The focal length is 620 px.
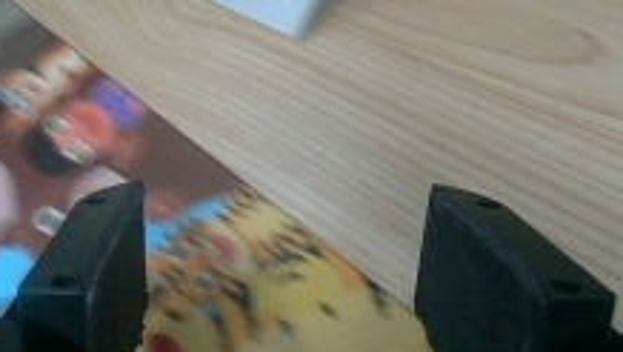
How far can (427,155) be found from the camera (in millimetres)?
138

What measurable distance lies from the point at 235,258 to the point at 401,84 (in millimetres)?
61

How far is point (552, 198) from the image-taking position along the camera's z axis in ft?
0.430

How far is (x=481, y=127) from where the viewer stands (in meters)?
0.141

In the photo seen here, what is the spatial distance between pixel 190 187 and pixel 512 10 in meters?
0.091

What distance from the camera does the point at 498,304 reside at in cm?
7.9

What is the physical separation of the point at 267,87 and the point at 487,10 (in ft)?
0.187

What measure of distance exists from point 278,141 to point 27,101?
60 millimetres

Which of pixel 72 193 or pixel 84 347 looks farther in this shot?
pixel 72 193

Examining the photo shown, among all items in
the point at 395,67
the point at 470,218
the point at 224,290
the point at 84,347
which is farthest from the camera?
the point at 395,67

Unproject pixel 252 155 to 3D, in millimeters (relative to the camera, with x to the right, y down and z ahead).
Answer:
(-14, -4, 141)

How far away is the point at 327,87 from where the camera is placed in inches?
5.93

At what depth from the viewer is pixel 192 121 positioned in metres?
0.147

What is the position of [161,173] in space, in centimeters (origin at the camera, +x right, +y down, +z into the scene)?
(-3.1, -0.1, 12.6)

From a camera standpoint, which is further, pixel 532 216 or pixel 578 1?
pixel 578 1

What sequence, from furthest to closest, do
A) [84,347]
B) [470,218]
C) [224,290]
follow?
[224,290]
[470,218]
[84,347]

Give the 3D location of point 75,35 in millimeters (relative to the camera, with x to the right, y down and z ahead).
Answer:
(-65, -39, 166)

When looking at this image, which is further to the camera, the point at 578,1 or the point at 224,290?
the point at 578,1

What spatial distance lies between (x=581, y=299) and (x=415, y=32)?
0.328 feet

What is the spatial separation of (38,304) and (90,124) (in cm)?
7.7

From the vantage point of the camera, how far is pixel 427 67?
152mm

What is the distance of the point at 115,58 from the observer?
0.161 meters

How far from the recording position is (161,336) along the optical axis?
107 millimetres
